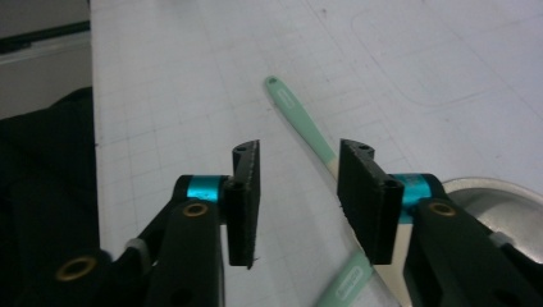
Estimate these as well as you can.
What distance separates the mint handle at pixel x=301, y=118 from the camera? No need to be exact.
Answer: 24 cm
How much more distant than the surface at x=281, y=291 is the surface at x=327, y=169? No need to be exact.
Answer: 4 cm
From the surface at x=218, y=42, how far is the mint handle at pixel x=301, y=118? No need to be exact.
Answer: 14 cm
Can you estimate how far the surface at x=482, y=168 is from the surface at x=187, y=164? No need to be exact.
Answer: 24 cm
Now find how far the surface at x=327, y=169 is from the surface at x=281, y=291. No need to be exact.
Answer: 10 cm
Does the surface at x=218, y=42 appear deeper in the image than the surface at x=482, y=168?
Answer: yes
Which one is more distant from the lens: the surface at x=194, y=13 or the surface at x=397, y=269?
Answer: the surface at x=194, y=13
